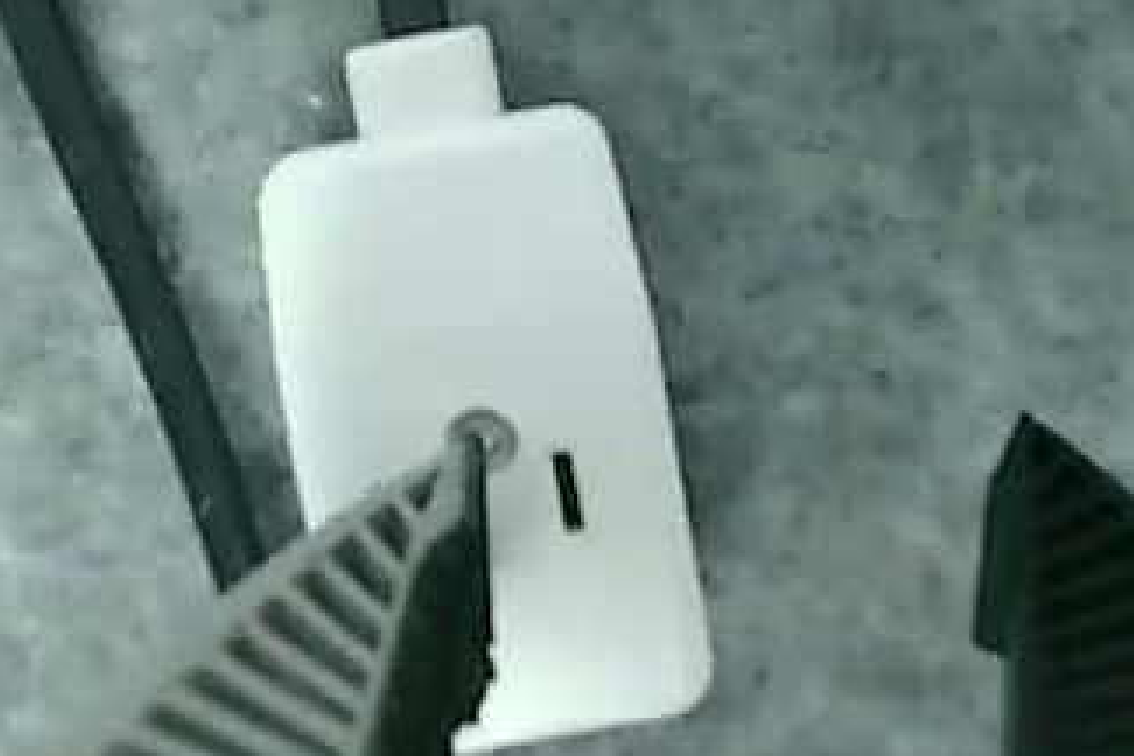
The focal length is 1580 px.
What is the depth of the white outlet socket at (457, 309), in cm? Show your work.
True span ≈ 6.1 cm
Opposite edges: (408, 38), (537, 740)
Span in pixels = √((537 - 408)² + (740 - 38)²) = 714 px
Distance = focal length × true span / span in pixels = 1580 × 6.1 / 714 = 13.5 cm
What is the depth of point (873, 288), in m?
0.145
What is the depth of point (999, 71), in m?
0.140
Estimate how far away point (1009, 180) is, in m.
0.142
